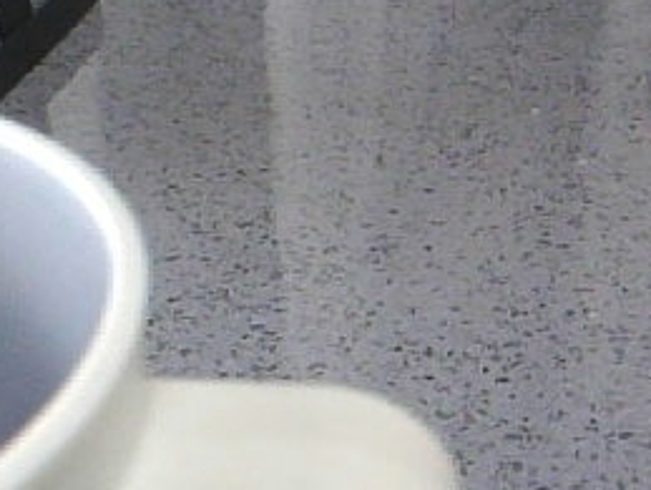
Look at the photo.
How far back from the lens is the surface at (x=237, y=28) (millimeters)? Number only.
410
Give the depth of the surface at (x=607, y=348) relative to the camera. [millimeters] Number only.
255
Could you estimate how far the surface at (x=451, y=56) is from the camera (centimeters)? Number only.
39.0
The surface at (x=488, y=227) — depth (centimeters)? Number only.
30.0
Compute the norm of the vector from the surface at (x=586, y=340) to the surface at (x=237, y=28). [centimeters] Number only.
19.6
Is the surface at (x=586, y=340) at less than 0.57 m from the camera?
yep
